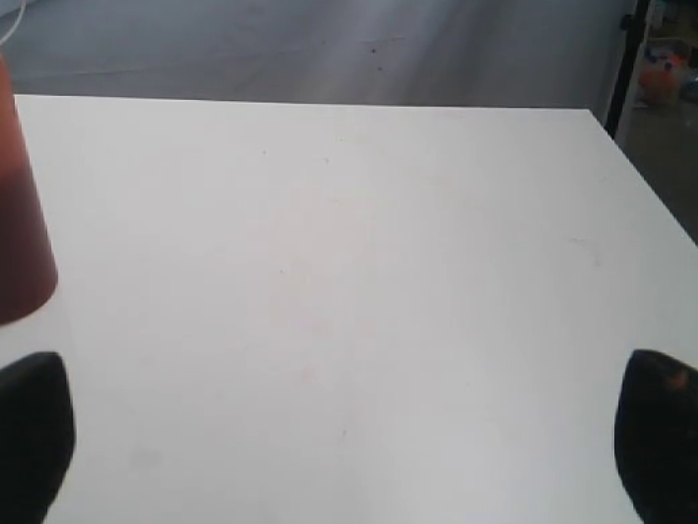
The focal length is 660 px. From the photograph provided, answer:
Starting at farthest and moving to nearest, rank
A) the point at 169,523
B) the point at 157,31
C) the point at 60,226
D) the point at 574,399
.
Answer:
1. the point at 157,31
2. the point at 60,226
3. the point at 574,399
4. the point at 169,523

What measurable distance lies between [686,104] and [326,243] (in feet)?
8.59

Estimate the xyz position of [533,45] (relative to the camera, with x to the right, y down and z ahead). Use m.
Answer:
(0.318, -0.374, 1.154)

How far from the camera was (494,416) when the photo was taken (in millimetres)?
351

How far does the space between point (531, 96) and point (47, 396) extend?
3.944 feet

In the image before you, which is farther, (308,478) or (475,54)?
(475,54)

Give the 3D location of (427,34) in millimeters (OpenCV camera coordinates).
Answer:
(132, -385, 1126)

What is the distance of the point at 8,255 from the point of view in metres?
0.37

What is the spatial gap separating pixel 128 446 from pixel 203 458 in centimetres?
3.7

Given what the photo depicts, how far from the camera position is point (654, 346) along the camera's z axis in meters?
0.40

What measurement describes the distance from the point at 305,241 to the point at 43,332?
0.18 meters

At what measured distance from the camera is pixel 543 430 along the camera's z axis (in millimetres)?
345

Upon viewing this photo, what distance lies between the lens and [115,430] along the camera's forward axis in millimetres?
330

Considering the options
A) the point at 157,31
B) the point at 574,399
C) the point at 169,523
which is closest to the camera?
the point at 169,523

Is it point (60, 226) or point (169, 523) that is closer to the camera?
point (169, 523)

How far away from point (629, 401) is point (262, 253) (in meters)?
0.36

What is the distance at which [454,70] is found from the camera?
1.16 meters

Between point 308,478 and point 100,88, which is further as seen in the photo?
point 100,88

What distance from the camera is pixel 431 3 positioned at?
1.10m

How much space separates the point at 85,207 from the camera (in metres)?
0.50

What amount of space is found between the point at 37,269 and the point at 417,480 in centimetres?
25.0

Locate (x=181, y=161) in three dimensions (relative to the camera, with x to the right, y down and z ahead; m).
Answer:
(-0.144, -0.086, 0.567)

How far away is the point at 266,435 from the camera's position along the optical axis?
0.33 meters
